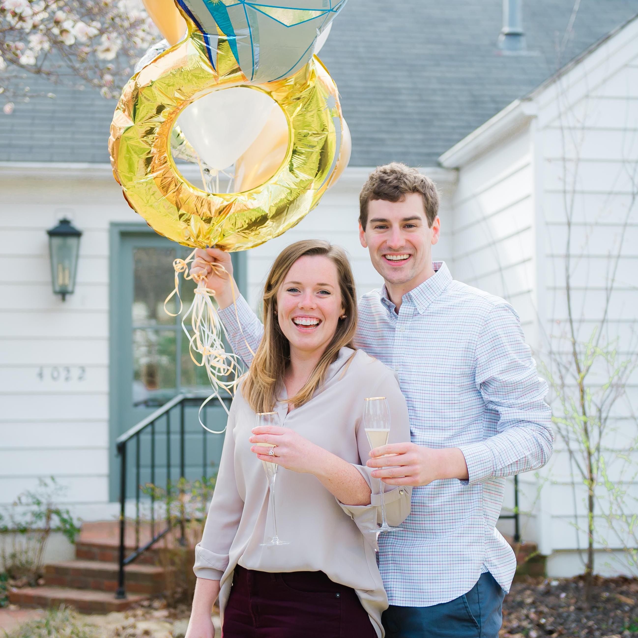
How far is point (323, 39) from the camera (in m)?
1.873
